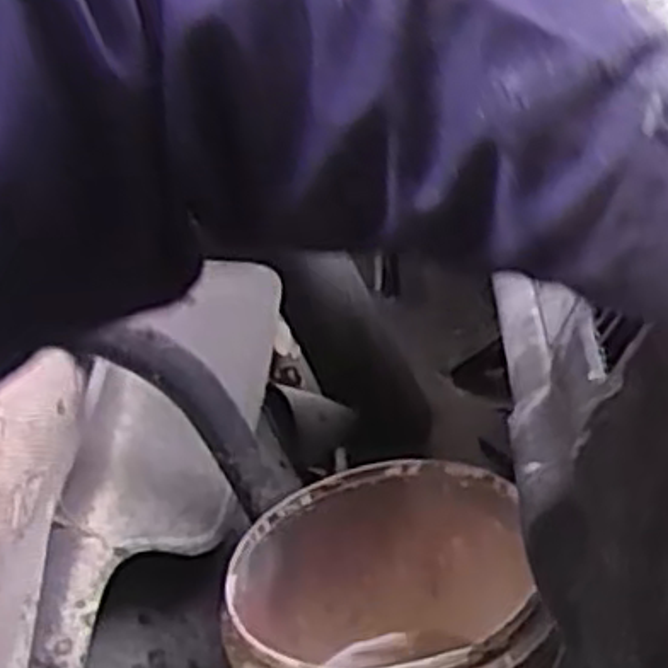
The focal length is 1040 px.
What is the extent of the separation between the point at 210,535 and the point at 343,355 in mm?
351

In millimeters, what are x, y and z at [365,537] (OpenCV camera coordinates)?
(30, 186, 959)

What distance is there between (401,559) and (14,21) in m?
0.753

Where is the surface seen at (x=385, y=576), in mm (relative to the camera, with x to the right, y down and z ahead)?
(50, 226, 975)

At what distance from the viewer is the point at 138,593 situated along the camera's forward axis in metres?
0.893

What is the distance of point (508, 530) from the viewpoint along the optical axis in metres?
0.974

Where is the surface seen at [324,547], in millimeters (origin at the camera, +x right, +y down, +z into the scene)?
(-7, 193, 952)

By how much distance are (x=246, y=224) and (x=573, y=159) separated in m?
0.105

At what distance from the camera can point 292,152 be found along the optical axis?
0.321 meters

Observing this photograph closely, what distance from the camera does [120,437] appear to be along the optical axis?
0.929 metres

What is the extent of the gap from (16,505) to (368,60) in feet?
1.593

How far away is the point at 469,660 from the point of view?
2.342 feet

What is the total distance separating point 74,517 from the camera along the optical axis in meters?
0.857

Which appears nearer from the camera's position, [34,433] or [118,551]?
[34,433]

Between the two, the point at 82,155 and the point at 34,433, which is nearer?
the point at 82,155

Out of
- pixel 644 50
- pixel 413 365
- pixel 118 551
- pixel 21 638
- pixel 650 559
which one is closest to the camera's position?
pixel 644 50

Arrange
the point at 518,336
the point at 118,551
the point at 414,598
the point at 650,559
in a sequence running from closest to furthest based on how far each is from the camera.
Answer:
the point at 650,559
the point at 518,336
the point at 118,551
the point at 414,598

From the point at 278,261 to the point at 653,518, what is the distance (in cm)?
76.7

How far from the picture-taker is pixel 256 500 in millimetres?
916

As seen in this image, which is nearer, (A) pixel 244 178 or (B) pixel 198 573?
(A) pixel 244 178

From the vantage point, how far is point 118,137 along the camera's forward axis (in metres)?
0.308

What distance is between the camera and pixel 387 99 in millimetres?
304

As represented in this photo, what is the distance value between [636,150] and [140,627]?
751 mm
